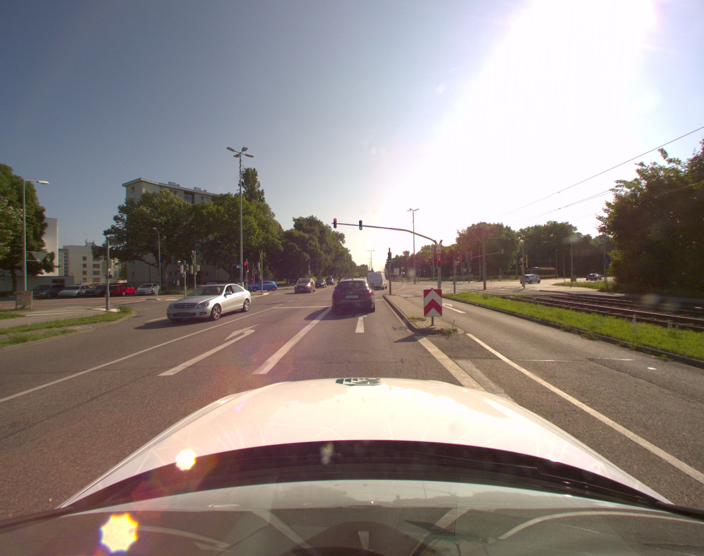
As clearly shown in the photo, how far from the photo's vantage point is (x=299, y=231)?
58091mm

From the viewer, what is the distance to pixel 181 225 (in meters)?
47.1

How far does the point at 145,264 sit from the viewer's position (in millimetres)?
59055

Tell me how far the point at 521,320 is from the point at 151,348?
10737mm

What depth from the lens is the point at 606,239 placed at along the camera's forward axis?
27.1 m

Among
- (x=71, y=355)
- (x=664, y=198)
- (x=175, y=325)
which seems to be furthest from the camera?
(x=664, y=198)

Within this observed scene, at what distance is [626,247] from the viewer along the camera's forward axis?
25090 mm

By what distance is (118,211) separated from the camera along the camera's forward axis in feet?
149

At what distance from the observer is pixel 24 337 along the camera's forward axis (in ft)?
26.0

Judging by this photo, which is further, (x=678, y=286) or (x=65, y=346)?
(x=678, y=286)

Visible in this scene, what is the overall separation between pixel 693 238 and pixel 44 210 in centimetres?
8585

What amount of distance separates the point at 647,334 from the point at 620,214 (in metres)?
24.0

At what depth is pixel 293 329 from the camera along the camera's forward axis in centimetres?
812

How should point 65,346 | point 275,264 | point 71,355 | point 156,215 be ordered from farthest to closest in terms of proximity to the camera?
point 275,264 → point 156,215 → point 65,346 → point 71,355

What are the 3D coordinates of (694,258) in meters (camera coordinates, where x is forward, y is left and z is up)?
(19.12, -24.09, 1.35)

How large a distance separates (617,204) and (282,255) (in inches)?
1896

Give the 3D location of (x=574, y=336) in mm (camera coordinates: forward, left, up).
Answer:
(6854, -5568, -1450)

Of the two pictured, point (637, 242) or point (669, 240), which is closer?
point (669, 240)

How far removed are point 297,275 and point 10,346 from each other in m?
51.2

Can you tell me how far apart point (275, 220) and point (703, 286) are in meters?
58.6

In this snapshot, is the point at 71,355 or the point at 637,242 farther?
the point at 637,242

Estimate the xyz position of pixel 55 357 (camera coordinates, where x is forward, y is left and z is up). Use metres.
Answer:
(5.99, 6.41, -1.69)

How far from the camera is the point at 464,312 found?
1095cm
